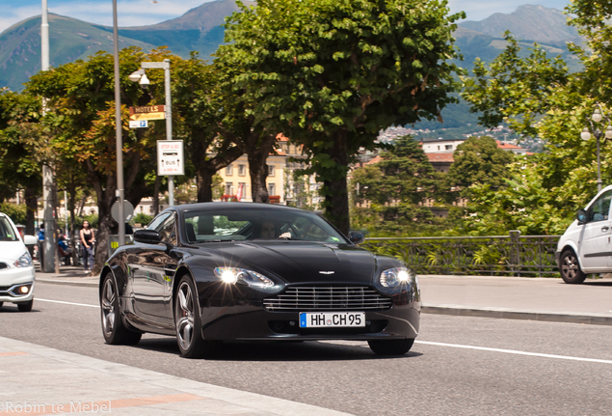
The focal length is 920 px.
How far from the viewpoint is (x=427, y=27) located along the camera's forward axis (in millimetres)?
26749

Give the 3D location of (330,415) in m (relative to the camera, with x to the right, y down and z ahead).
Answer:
(0.14, 1.16, 5.18)

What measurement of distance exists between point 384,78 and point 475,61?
1452cm

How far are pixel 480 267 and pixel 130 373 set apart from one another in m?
19.4

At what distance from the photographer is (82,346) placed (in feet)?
32.4

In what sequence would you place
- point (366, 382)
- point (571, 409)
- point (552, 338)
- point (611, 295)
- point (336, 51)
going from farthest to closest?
1. point (336, 51)
2. point (611, 295)
3. point (552, 338)
4. point (366, 382)
5. point (571, 409)

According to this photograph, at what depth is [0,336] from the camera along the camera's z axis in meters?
10.9

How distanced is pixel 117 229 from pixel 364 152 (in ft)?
34.2

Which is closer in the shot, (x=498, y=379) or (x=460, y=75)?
(x=498, y=379)

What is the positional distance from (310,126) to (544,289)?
10162mm

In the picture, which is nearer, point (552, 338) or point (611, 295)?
point (552, 338)

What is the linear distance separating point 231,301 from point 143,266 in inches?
77.8

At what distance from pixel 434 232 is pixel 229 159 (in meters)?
12.8

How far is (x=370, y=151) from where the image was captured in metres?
30.8

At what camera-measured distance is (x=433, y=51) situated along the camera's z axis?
27.0 metres

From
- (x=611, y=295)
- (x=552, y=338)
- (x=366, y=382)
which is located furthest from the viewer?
(x=611, y=295)

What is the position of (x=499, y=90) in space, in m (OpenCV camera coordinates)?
(8.30, -5.04, 39.50)

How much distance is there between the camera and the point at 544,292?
18.0 meters

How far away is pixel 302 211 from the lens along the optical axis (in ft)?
31.1

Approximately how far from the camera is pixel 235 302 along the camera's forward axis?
7656mm

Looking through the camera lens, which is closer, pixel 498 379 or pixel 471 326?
pixel 498 379

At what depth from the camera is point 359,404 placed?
228 inches

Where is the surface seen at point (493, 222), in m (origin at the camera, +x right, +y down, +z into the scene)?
(5.64, 0.43, 27.66)
